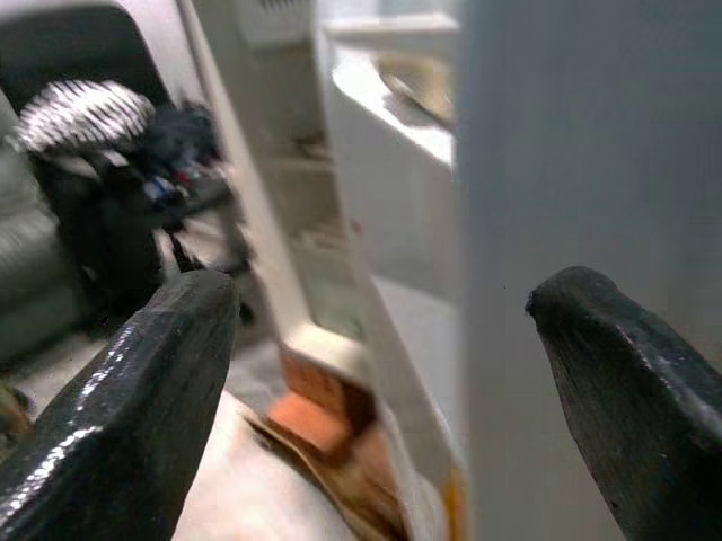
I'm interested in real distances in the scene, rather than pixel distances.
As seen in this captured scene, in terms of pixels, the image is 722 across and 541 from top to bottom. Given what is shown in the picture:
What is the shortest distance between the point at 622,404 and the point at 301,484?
1035 mm

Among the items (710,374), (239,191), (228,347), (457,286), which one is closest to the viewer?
(710,374)

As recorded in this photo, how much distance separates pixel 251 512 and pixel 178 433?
3.369 feet

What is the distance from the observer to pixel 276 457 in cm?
105.6

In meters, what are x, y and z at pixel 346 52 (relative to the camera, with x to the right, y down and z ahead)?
(-0.012, -0.188, 0.395)

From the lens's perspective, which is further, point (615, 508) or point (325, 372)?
point (325, 372)

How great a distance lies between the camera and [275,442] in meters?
1.066

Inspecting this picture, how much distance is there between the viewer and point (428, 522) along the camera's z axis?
0.537 metres

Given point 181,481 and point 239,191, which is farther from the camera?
point 239,191

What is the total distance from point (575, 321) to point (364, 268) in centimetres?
44.5

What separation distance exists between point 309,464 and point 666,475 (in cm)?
97.3

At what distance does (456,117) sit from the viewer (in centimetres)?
11.8

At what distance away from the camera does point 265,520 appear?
92.8 centimetres

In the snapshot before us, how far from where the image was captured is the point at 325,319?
103.7 centimetres

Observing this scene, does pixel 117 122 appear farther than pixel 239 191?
Yes

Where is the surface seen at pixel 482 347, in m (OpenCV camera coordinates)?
(0.040, 0.027, 0.147)

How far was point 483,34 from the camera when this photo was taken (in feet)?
0.349

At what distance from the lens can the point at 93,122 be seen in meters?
1.201

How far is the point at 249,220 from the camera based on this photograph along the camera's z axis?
0.895m

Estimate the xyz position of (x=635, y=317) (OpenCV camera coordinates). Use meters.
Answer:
(0.045, 0.008, 0.074)

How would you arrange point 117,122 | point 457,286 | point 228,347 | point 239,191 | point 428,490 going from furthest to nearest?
point 117,122, point 239,191, point 428,490, point 457,286, point 228,347

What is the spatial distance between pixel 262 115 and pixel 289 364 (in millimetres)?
578
